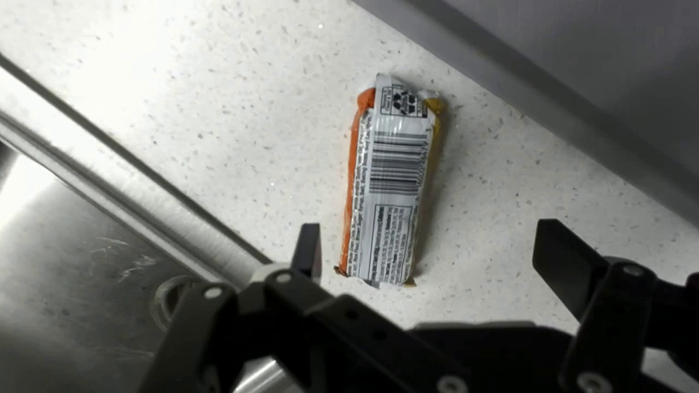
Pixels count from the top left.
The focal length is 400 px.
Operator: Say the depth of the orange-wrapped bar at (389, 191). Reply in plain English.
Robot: 19.8 centimetres or so.
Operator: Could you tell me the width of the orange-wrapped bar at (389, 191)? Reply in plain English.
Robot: Something like 4.1 centimetres.
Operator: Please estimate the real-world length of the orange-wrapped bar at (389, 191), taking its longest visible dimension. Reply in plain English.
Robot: Looks like 10.9 centimetres.
